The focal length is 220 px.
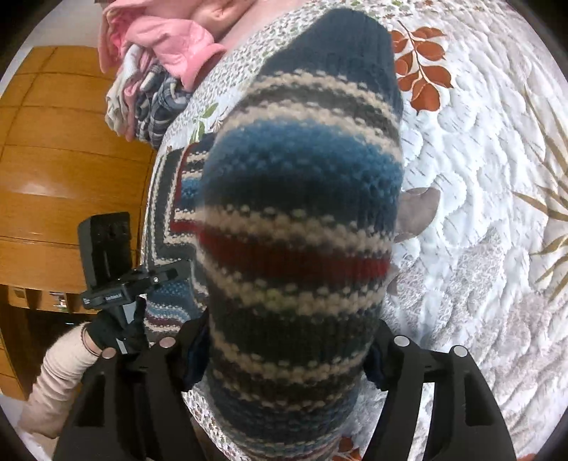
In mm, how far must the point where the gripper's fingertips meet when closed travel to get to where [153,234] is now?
157

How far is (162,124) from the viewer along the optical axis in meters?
0.575

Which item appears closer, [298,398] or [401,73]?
[298,398]

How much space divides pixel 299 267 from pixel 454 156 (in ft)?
0.364

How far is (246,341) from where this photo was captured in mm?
67

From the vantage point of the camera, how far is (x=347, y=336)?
0.217 feet

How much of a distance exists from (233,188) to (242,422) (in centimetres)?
10.0

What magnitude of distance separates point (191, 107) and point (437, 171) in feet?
1.885

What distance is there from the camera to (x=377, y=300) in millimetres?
71

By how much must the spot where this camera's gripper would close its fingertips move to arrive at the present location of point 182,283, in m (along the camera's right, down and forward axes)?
(-0.099, 0.005, 0.063)

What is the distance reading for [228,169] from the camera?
6.8 centimetres

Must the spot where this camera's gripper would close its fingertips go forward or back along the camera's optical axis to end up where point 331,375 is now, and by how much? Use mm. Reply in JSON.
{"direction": "back", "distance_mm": 62}

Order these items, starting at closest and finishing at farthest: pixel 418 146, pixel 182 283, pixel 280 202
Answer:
pixel 280 202 < pixel 418 146 < pixel 182 283

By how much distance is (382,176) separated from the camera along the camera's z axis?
6.3 cm

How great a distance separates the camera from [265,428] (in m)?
0.067

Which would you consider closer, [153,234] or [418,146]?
[418,146]

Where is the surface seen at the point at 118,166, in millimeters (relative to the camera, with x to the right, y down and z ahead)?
(-1420, -645, 1384)

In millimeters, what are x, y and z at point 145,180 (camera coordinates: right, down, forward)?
(-1231, -543, 1599)

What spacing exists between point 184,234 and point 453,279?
0.203 metres

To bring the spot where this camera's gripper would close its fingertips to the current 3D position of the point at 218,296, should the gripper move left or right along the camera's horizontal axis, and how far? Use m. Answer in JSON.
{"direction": "left", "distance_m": 0.025}

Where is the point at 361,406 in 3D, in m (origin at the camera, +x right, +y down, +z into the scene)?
(0.053, 0.114, 0.112)

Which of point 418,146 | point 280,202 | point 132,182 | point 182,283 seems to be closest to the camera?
point 280,202

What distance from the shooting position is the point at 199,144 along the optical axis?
0.616ft

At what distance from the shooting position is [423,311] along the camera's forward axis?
0.322 feet

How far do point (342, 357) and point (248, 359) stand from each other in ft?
0.108

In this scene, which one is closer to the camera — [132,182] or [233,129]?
[233,129]

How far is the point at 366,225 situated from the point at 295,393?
0.064 meters
